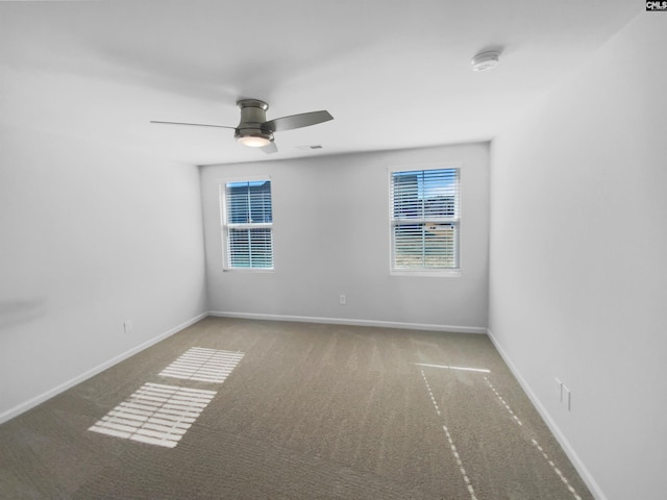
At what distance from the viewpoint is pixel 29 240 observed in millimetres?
2336

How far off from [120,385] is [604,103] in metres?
4.09

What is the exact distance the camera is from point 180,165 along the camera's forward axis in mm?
3957

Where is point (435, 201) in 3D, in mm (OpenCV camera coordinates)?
(1314, -627, 3621)

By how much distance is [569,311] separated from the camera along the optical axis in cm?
174

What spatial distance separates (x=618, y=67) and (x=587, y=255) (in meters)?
0.93

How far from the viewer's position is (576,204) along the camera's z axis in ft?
5.42

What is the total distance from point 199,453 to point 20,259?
84.0 inches

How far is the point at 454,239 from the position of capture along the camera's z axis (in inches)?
142

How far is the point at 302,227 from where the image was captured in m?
4.00

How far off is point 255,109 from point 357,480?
2473mm

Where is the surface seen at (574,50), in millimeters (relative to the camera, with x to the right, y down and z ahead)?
(1269, -1050, 1473)

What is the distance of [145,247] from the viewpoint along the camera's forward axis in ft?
11.2

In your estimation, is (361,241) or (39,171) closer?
(39,171)

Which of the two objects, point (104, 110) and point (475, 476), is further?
point (104, 110)

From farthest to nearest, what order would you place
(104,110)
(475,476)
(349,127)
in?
(349,127)
(104,110)
(475,476)

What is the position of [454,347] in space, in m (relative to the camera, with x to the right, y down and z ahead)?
(1.39, 1.12, 3.21)

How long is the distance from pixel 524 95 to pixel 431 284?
7.39 feet

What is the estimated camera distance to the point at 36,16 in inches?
44.9

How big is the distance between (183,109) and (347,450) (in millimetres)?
2690

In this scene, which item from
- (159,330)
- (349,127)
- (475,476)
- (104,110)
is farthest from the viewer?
(159,330)

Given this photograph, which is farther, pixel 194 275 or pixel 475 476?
pixel 194 275

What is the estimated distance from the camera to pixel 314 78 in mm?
1731
